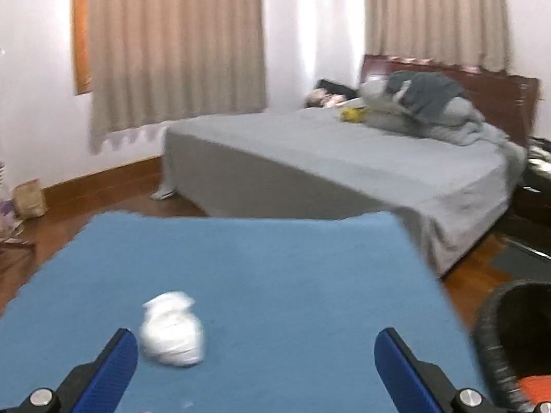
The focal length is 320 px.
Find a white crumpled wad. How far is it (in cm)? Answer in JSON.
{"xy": [175, 337], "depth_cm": 27.7}
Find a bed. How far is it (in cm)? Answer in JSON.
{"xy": [332, 158], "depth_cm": 106.5}
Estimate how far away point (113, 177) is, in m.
2.266
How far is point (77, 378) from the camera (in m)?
0.073
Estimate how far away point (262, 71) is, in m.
2.581
